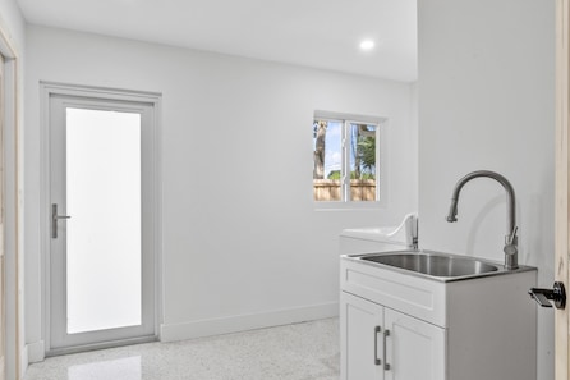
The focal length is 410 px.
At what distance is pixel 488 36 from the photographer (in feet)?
6.75

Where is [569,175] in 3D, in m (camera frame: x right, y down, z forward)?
(0.62, -0.03, 0.93)

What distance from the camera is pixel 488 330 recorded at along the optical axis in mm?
1630

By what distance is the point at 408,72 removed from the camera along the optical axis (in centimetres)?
435

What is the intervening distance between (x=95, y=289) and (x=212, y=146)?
155cm

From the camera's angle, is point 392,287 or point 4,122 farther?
point 4,122

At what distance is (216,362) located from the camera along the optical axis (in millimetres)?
2921

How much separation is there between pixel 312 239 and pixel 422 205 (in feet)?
5.83

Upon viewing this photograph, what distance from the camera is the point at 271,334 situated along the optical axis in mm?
3577

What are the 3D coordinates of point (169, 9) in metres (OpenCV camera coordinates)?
(-0.80, -1.24, 2.77)

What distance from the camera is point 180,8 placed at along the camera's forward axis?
276 cm

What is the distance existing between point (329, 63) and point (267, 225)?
5.52 feet

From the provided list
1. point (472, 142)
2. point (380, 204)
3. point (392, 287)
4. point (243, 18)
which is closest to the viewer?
point (392, 287)

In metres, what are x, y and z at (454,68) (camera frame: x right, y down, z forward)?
(0.91, -0.65, 2.25)

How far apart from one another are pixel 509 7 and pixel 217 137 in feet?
7.70

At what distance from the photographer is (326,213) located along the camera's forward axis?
417cm

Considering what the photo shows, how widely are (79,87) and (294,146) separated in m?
1.96

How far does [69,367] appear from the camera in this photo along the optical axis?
278cm

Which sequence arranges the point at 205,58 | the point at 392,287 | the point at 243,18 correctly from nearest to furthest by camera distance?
the point at 392,287
the point at 243,18
the point at 205,58

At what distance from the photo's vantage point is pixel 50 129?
3052 millimetres

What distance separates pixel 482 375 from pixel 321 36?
2647mm

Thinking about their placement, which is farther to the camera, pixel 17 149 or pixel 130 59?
pixel 130 59

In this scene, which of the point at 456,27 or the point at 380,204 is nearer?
the point at 456,27
